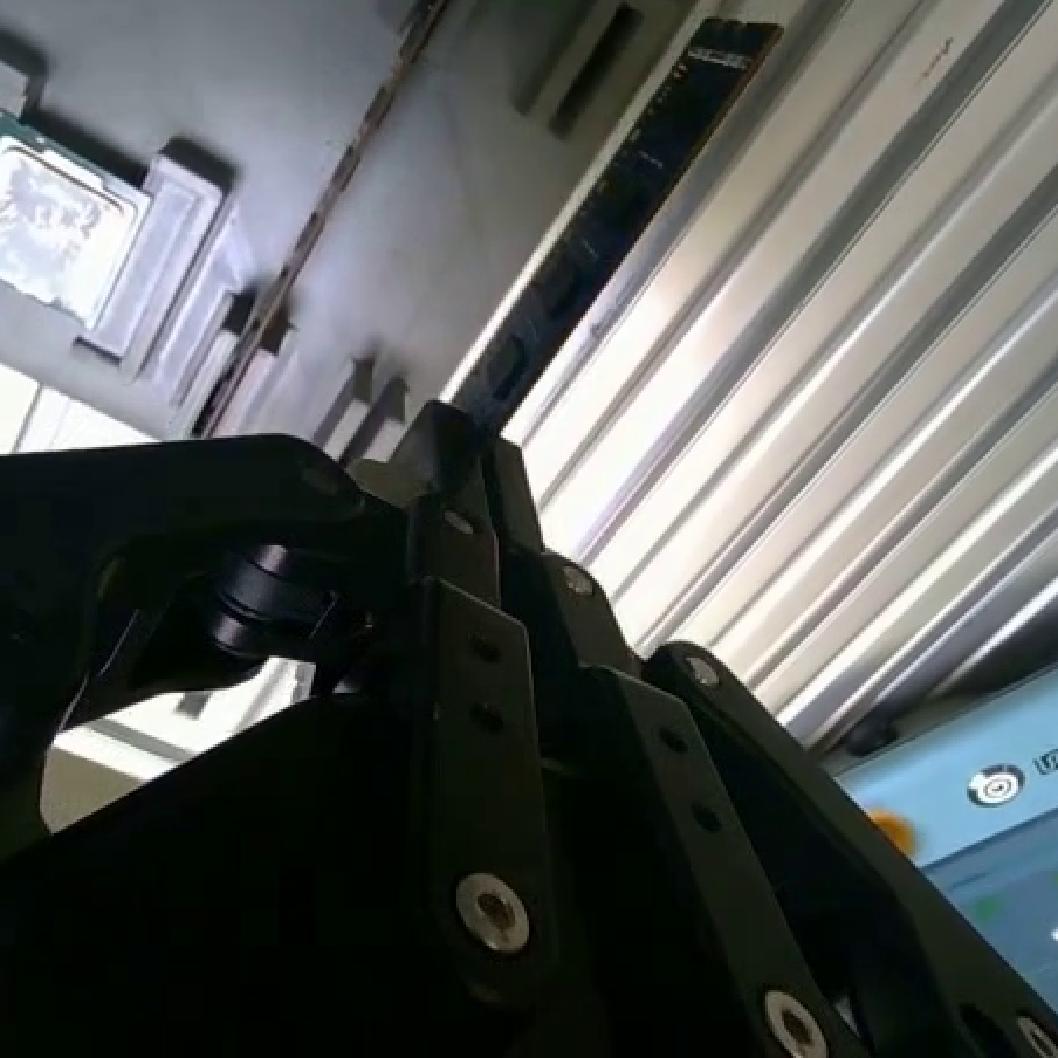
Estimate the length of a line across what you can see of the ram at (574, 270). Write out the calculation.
Real size ≈ 7.2 cm
Edge pixels: (473, 418), (745, 23)
Size in pixels = sqrt((745 - 473)^2 + (418 - 23)^2) = 480 px
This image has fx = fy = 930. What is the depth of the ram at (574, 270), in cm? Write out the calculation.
Distance = focal length * real size / size in pixels = 930 * 7.2 / 480 = 13.9 cm
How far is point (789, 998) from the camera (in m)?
0.06
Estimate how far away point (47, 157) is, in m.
0.21
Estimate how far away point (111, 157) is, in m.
0.22
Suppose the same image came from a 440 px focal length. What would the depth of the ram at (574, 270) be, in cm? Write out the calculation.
Distance = focal length * real size / size in pixels = 440 * 7.2 / 480 = 6.6 cm
